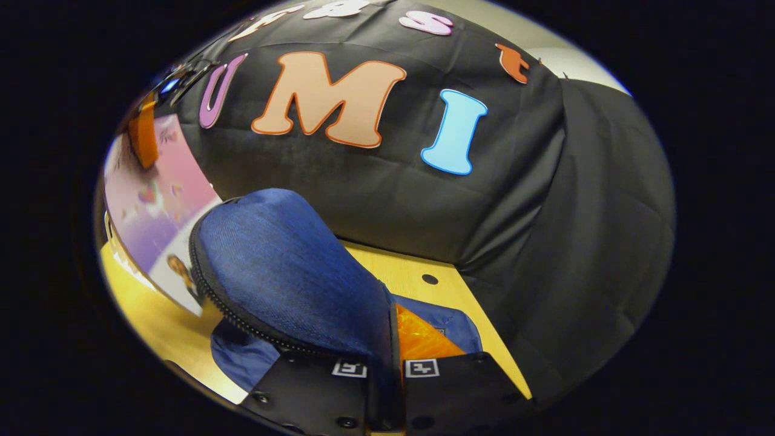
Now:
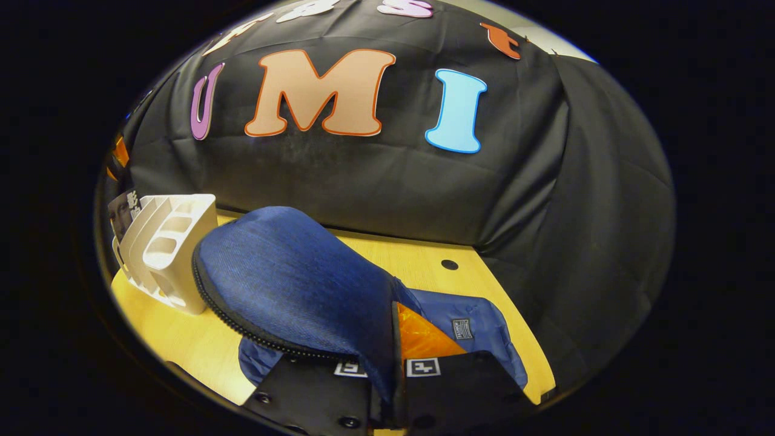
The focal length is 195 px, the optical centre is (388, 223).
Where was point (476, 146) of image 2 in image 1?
[467, 168]
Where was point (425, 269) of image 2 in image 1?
[406, 281]
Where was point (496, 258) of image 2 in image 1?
[475, 277]
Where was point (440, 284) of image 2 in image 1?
[419, 296]
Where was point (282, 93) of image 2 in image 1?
[294, 94]
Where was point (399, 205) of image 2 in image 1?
[387, 218]
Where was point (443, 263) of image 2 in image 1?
[424, 277]
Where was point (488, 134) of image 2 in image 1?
[481, 157]
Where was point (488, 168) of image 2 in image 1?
[477, 190]
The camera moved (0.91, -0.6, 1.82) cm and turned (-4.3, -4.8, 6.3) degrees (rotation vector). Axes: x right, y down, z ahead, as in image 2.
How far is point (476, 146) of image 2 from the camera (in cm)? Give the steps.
In image 1: (467, 168)
Lens distortion: too large to triangulate
Estimated depth ≈ 48.4 cm
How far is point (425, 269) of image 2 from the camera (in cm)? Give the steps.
In image 1: (406, 281)
Lens distortion: too large to triangulate
Estimated depth ≈ 45.5 cm
